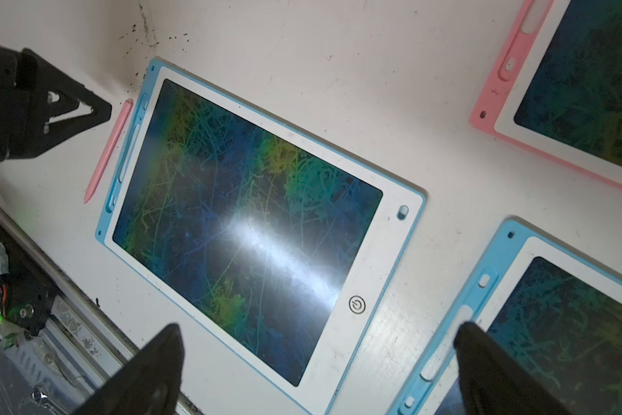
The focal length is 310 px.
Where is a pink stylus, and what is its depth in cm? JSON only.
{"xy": [128, 103], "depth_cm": 32.2}
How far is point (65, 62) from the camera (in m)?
0.36
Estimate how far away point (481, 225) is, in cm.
21.4
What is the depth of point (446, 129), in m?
0.22
